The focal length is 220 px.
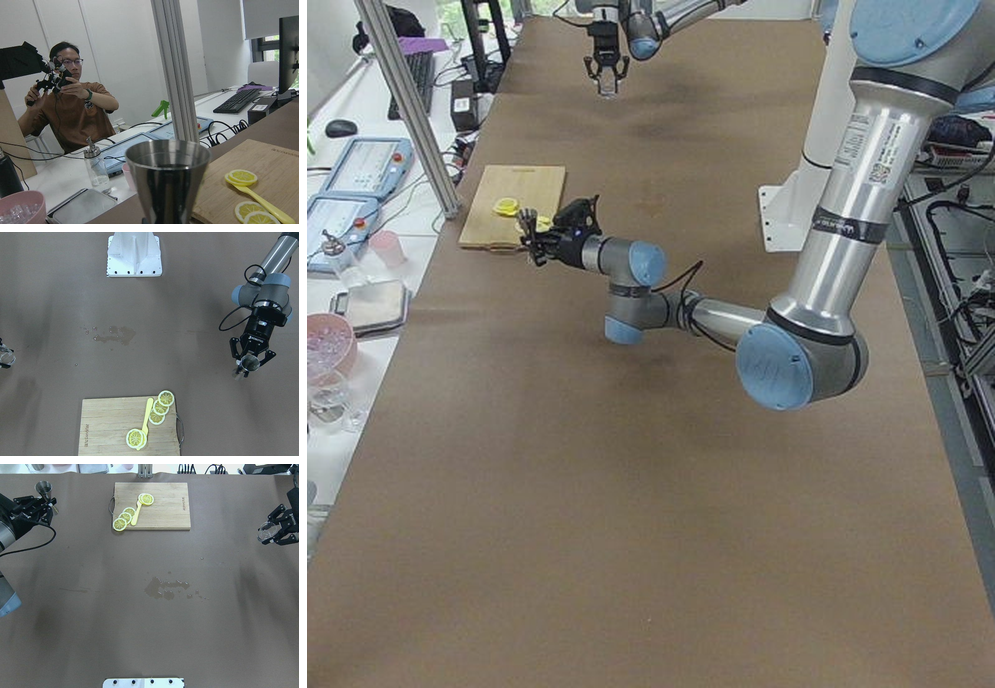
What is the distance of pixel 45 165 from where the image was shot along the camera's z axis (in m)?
1.029

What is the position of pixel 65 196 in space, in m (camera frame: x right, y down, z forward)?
(-0.295, 0.290, 0.756)

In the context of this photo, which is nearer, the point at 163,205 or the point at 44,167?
the point at 163,205

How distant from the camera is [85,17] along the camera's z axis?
2.281m

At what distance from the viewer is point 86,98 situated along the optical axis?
1.221m

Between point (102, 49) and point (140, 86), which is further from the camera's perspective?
point (140, 86)

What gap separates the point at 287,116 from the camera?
79.4 centimetres

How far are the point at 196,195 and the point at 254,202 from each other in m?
0.352

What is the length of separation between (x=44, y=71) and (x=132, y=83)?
5.791ft

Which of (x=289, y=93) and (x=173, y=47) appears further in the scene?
(x=289, y=93)

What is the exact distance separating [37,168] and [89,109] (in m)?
0.502

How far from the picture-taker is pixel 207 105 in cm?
144.3

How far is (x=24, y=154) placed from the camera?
935 millimetres

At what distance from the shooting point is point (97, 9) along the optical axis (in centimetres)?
235.7

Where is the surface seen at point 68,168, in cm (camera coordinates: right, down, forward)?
(-35.8, 24.4, 96.2)

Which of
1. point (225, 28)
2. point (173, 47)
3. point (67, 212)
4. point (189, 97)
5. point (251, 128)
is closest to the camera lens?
point (173, 47)

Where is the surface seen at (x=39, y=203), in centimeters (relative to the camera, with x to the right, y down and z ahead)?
(-31.5, 25.9, 62.1)

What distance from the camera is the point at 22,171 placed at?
0.929 m

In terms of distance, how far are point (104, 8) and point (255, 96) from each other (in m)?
1.869

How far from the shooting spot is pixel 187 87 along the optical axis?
1.796 feet

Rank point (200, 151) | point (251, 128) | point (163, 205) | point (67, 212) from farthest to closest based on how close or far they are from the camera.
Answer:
point (251, 128)
point (67, 212)
point (200, 151)
point (163, 205)

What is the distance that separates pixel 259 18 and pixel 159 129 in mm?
2381

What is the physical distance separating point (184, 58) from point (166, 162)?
415 millimetres
